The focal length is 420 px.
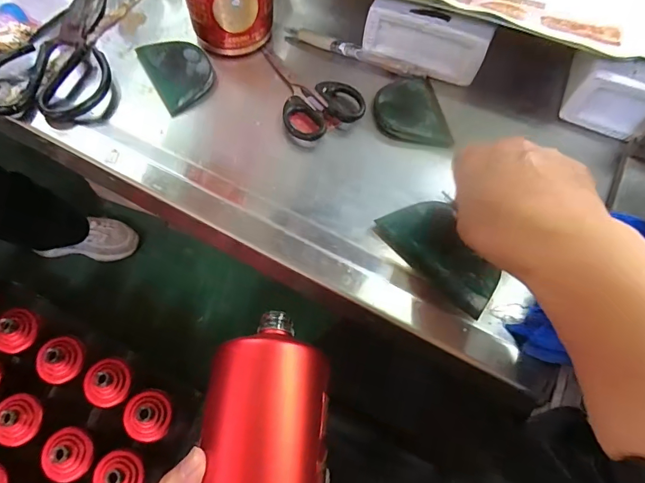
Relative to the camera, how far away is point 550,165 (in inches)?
10.24

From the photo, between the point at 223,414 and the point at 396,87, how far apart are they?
12.15 inches

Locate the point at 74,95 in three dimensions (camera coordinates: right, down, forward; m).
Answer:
(-0.227, -0.131, 0.375)

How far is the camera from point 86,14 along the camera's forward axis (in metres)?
0.414

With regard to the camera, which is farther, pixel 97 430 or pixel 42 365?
pixel 97 430

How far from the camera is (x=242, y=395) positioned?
26.2 centimetres

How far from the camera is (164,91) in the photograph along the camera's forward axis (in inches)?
14.66

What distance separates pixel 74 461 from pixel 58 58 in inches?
22.23

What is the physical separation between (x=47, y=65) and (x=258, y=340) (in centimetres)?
31.5

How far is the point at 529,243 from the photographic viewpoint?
23.0cm

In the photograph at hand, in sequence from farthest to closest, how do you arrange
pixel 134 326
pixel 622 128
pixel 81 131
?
1. pixel 134 326
2. pixel 622 128
3. pixel 81 131

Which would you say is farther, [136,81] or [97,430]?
[97,430]

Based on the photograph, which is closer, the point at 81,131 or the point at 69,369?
the point at 81,131

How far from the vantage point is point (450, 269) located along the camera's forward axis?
312mm

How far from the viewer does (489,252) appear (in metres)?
0.249

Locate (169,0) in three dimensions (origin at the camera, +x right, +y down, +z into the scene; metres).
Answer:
(-0.166, -0.254, 0.458)

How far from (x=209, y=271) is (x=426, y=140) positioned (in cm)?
74.9

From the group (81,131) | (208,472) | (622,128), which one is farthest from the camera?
(622,128)

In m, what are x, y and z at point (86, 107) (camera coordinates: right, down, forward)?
(-0.208, -0.116, 0.360)

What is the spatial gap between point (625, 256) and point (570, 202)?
39 millimetres

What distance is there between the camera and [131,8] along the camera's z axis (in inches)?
17.17

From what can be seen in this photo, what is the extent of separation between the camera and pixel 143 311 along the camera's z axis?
99.7 cm

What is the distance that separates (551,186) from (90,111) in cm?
35.7
